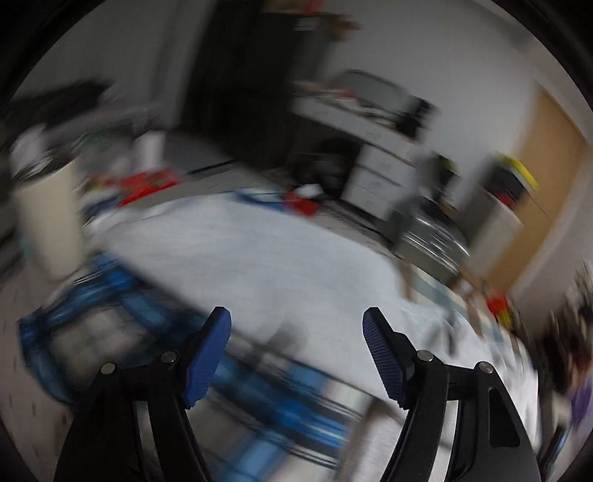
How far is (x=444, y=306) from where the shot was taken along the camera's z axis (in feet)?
1.558

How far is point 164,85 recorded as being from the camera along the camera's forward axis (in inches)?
66.80

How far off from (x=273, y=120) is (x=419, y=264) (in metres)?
1.512

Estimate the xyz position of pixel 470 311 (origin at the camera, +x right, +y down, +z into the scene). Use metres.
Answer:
(0.491, 0.163, 0.501)

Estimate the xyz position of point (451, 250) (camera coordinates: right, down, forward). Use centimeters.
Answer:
(102.0, -2.7, 127.7)

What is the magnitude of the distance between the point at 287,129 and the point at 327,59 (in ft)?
2.759

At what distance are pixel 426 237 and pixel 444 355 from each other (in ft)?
3.958

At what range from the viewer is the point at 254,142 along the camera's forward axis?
1.705 meters

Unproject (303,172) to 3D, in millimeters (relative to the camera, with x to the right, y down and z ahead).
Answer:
(47, -661, 1772)

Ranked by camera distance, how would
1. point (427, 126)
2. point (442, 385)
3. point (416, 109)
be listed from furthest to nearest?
1. point (427, 126)
2. point (416, 109)
3. point (442, 385)

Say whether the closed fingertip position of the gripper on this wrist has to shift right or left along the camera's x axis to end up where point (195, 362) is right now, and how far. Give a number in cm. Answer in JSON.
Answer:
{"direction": "left", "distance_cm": 3.7}

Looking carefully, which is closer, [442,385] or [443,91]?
[442,385]

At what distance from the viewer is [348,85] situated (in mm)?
1538

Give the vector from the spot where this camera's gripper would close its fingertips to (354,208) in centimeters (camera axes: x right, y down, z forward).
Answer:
(44.3, -39.5, 159.9)

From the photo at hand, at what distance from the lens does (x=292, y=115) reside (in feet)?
5.023

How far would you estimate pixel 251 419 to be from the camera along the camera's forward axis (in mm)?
179

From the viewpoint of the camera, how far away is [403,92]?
139.7 cm

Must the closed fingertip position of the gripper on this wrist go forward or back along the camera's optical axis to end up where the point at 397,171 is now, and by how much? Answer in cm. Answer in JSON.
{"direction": "forward", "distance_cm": 130.2}

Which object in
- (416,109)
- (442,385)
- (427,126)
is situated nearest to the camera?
(442,385)

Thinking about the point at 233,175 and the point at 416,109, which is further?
the point at 233,175

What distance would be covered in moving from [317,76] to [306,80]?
19.1cm

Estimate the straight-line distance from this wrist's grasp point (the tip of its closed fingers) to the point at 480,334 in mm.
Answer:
595

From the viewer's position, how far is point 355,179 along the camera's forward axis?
158.4 centimetres

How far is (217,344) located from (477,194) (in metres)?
2.197

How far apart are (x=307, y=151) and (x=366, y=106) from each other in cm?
67.1

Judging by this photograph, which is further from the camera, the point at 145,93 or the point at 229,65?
the point at 145,93

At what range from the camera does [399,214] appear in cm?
182.7
